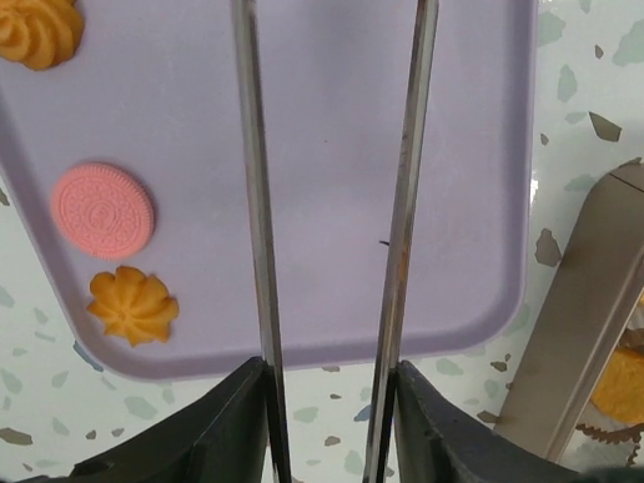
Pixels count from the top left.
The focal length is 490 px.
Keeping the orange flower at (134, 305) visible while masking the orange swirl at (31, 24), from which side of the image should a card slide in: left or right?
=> left
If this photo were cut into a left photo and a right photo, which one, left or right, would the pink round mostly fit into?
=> left
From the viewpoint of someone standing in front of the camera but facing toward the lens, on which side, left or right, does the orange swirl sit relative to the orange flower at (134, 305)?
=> right
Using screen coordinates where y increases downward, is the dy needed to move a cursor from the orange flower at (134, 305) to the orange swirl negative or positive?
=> negative
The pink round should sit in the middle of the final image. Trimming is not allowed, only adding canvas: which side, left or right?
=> left
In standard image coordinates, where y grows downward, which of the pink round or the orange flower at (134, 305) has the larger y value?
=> the orange flower
